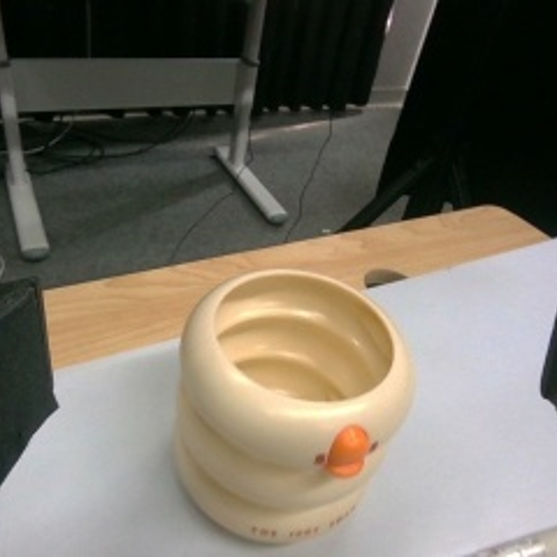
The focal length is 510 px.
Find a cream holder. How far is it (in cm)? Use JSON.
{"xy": [298, 374], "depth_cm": 27.0}
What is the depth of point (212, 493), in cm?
22.7
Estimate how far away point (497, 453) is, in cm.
30.1
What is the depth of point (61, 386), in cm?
29.5
